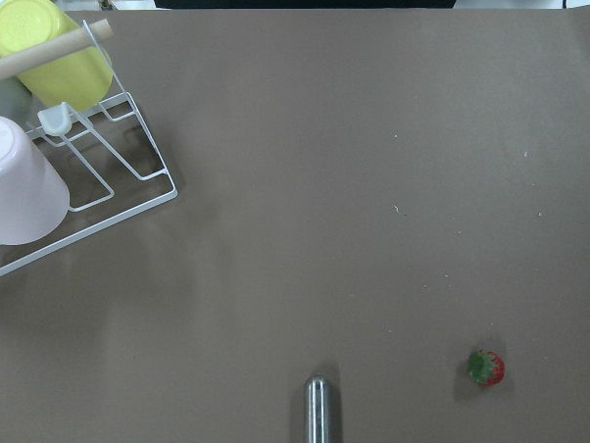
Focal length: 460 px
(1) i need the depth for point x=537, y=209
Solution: 49.0 centimetres.
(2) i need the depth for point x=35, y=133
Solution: 47.9 centimetres.
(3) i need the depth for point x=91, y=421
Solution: 40.4 centimetres.
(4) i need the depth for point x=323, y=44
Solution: 54.8 centimetres.
